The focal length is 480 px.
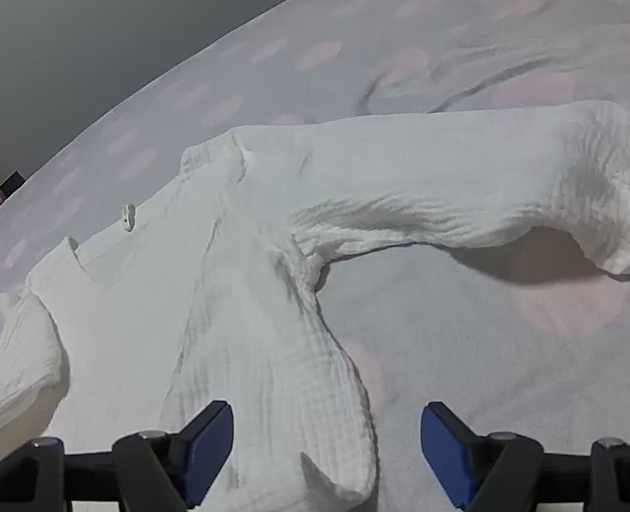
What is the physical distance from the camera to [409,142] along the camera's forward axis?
37.6 cm

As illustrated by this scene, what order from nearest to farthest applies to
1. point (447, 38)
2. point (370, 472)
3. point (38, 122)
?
1. point (370, 472)
2. point (447, 38)
3. point (38, 122)

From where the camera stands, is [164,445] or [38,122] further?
[38,122]

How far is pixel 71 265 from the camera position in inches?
21.88

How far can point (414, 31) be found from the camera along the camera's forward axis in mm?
538

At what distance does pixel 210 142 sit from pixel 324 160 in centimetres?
18.6

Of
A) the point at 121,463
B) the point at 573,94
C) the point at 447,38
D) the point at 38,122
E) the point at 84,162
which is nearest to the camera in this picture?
the point at 121,463

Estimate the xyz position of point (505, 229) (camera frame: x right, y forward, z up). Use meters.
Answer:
(0.096, 0.233, 0.015)

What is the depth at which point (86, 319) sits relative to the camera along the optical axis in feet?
1.477

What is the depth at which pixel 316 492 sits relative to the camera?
0.605 ft

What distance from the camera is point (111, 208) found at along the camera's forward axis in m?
0.622

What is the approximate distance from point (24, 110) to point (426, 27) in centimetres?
193.3

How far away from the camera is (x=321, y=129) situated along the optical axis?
1.507ft

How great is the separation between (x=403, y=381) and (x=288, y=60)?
552mm

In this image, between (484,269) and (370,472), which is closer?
(370,472)

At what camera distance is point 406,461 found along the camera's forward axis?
0.720 feet

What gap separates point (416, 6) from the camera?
1.962 ft

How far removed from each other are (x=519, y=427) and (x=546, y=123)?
222 mm

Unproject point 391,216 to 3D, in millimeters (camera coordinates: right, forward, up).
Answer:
(49, 311, 26)

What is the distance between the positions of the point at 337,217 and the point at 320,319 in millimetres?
84

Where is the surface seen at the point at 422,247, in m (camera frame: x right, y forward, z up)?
(0.067, 0.304, 0.006)

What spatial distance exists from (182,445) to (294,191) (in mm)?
326
